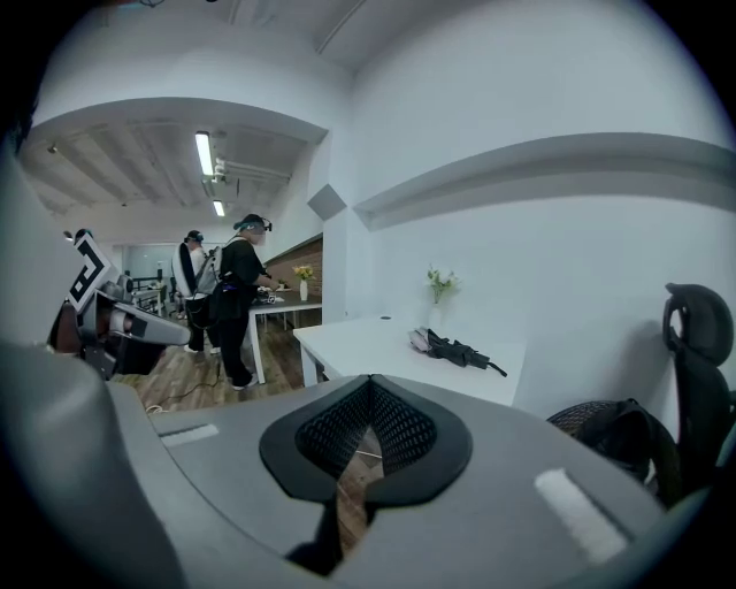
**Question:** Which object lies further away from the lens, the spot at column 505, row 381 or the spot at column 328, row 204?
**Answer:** the spot at column 328, row 204

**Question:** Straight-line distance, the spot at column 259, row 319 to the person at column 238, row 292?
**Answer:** 2533 mm

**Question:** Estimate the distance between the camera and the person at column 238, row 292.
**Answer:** 1195 mm

